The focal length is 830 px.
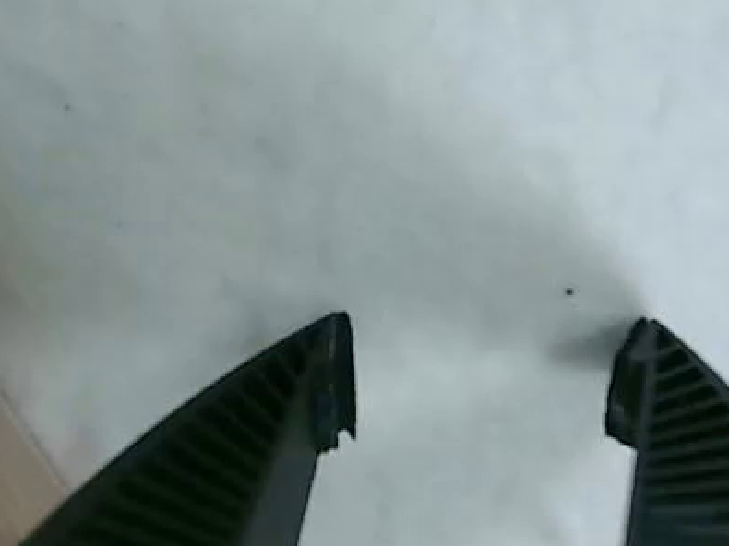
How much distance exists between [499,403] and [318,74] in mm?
58

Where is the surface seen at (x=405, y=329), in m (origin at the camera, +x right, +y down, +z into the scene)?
(0.006, 0.008, 0.125)

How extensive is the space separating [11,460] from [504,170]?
8.7 cm

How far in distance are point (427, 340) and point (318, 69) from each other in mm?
44

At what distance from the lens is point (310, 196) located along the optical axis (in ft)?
0.383

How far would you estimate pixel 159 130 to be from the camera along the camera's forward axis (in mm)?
114

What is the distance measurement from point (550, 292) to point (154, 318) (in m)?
0.059

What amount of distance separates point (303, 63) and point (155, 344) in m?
0.049

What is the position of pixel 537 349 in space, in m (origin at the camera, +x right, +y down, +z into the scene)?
(0.026, 0.012, 0.125)

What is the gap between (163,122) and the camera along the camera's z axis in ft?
0.373

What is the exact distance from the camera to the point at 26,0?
4.24 inches

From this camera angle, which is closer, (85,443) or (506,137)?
(506,137)

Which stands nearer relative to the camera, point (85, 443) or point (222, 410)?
point (222, 410)

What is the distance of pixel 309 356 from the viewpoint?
11.5 cm

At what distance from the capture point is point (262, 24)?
0.107 metres

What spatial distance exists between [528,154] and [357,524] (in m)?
0.070

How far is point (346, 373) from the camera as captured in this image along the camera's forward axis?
12.0 cm

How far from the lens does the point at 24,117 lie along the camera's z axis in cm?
11.4

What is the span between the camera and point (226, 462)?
98mm

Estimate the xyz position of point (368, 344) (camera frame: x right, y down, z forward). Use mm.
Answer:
(1, 11, 127)
